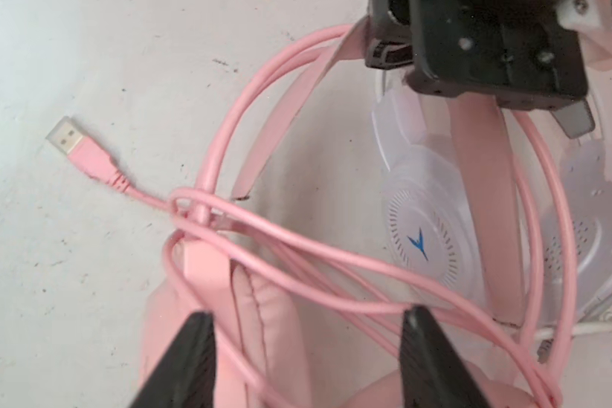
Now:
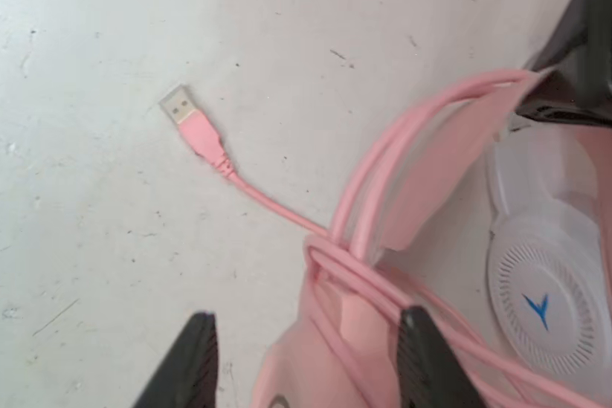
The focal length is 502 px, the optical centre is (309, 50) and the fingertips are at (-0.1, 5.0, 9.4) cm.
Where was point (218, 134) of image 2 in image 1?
[109, 154]
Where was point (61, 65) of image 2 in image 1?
out of view
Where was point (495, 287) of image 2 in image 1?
[391, 239]
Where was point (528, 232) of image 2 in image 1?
[401, 179]
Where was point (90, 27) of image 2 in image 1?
out of view
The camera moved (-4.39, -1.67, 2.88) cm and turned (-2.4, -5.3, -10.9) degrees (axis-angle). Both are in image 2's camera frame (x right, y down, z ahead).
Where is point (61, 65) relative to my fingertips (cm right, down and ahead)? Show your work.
In image 1: out of view, so can't triangulate
Depth: about 24.9 cm
Right of the camera = (x - centre x) * depth / focal length = (61 - 309) * 24.9 / 502 = -12.3 cm
Down from the camera = (y - centre y) * depth / focal length = (65 - 50) * 24.9 / 502 = 0.7 cm
Offset = (right, down, depth) - fingertips = (-12.3, 0.7, 24.9) - (-0.1, 5.0, 9.4) = (-12.2, -4.3, 15.5) cm
Would closing now pinch that exact spot? no
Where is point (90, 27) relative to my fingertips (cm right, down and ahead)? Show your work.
In image 1: out of view, so can't triangulate
Depth: about 25.7 cm
Right of the camera = (x - centre x) * depth / focal length = (90 - 309) * 25.7 / 502 = -11.2 cm
Down from the camera = (y - centre y) * depth / focal length = (27 - 50) * 25.7 / 502 = -1.2 cm
Offset = (right, down, depth) - fingertips = (-11.2, -1.2, 25.7) - (-0.1, 5.0, 9.4) = (-11.1, -6.2, 16.3) cm
Would closing now pinch that exact spot? no
